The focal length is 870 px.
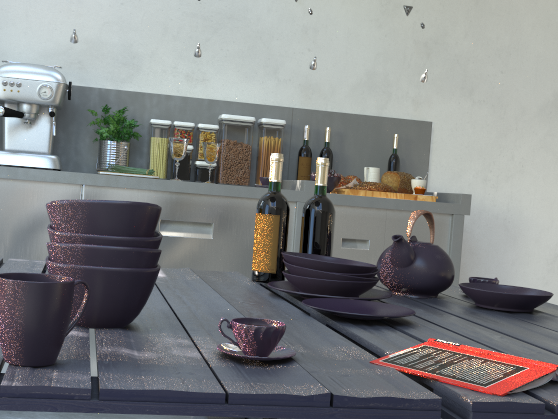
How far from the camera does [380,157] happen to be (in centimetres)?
466

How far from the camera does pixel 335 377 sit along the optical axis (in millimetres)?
1182

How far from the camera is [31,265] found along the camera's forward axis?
2285 mm

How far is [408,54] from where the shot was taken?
4680mm

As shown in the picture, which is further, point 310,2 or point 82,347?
point 310,2

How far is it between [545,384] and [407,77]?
356 cm

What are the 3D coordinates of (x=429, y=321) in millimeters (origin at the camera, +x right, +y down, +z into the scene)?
(314, 237, 1846)

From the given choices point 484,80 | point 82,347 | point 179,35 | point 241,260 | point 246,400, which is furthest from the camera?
point 484,80

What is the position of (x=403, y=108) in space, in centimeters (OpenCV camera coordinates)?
(66, -53, 469)

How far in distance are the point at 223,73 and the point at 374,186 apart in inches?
38.7

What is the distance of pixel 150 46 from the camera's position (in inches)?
173

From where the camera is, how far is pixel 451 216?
4.18 meters

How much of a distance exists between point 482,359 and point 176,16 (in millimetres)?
3418

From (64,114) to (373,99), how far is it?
1597 mm

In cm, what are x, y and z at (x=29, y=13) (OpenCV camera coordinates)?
(-120, -95, 425)

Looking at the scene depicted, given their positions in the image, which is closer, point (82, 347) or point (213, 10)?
point (82, 347)

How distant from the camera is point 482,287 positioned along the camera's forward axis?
2.29 m

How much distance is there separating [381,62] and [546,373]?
3.57 metres

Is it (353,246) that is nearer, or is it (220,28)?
(353,246)

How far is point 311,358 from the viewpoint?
130 centimetres

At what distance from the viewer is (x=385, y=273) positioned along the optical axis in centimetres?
231

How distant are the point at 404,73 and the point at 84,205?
3534mm

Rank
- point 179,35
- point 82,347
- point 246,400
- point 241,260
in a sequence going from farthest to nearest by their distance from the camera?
point 179,35 → point 241,260 → point 82,347 → point 246,400
